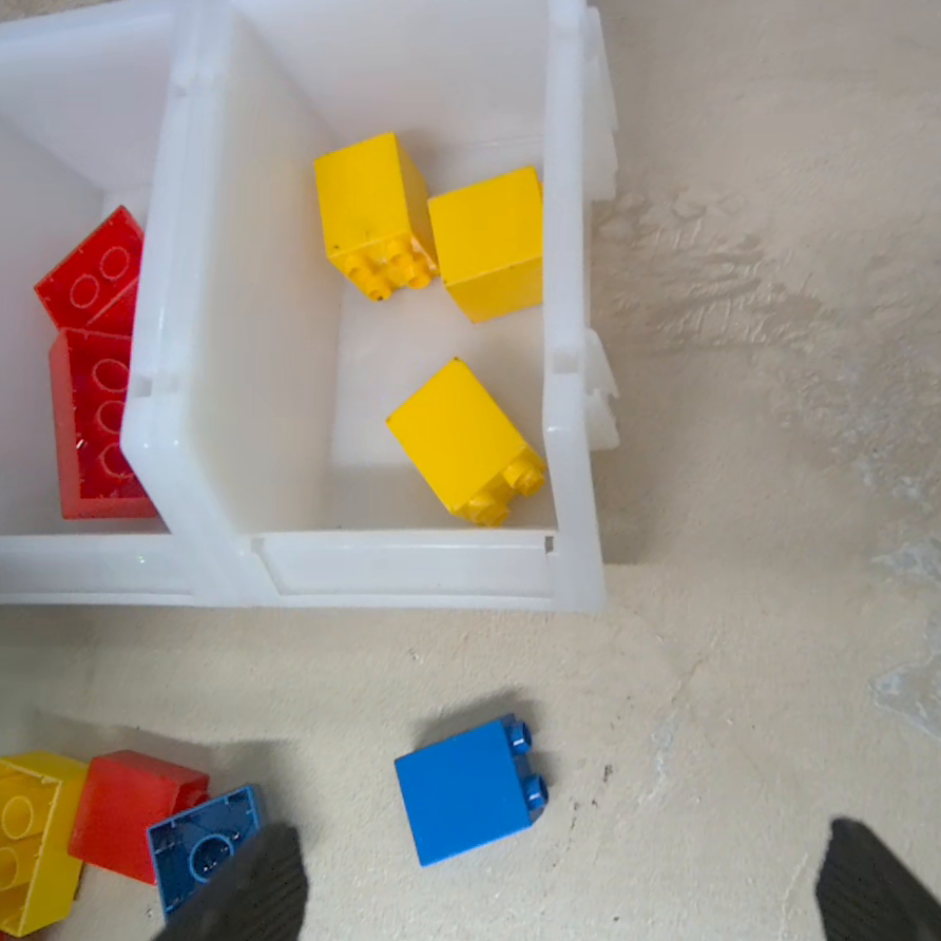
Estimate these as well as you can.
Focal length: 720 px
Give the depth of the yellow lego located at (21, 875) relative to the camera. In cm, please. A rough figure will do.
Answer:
Depth: 25 centimetres.
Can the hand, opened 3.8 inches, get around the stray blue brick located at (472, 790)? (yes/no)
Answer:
Yes
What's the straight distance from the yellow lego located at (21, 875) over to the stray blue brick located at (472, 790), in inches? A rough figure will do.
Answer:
That's roughly 6 inches.
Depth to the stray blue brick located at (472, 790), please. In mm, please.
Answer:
Maybe 224 millimetres.
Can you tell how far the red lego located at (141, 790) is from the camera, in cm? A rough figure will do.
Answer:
The camera is 25 centimetres from the red lego located at (141, 790).
